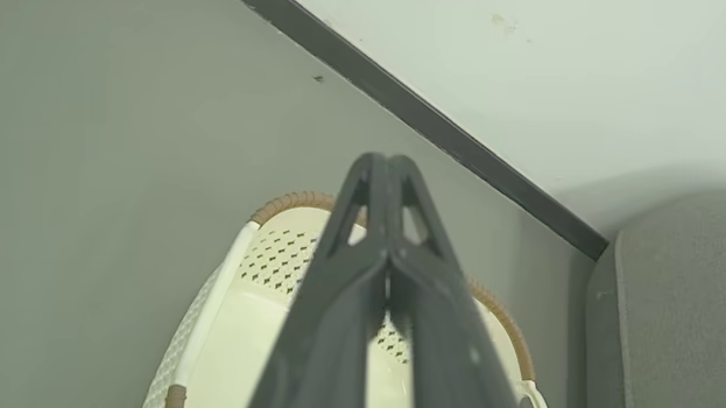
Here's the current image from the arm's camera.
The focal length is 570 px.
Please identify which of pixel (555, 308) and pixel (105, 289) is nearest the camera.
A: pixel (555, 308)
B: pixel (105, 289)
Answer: B: pixel (105, 289)
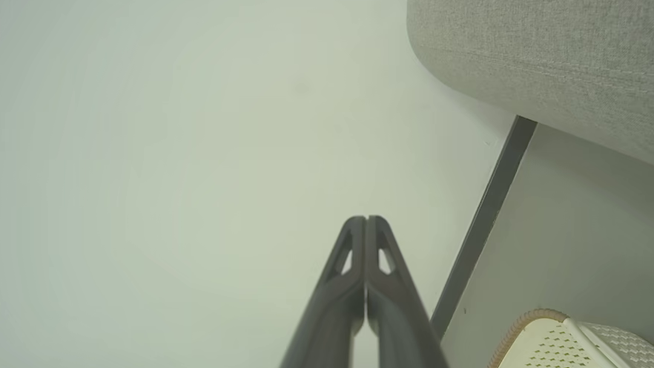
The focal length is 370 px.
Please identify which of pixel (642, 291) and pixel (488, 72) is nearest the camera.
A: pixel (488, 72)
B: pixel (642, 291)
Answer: A: pixel (488, 72)
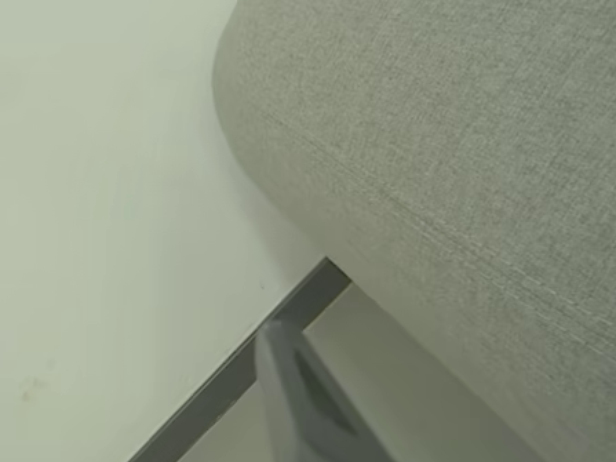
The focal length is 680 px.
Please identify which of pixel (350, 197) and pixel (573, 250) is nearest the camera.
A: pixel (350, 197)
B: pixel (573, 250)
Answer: B: pixel (573, 250)
